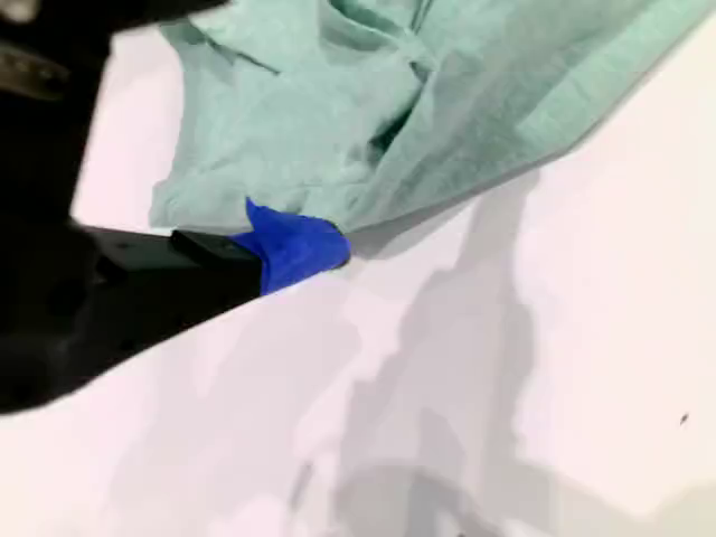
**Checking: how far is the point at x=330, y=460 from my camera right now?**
about 16.1 cm

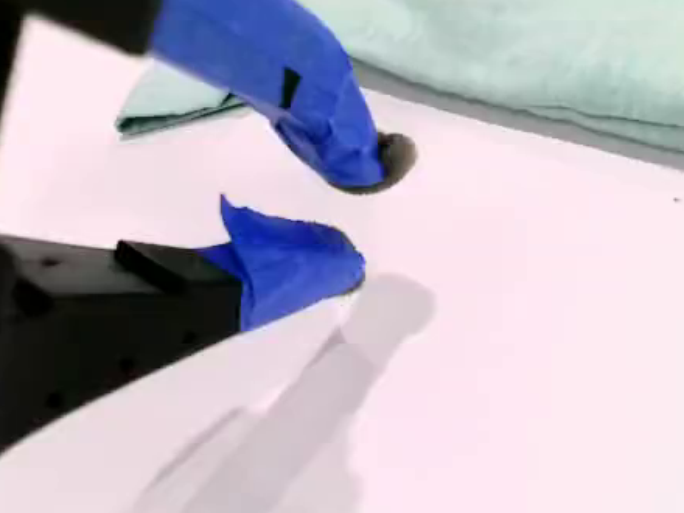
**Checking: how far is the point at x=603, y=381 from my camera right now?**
about 10.7 cm

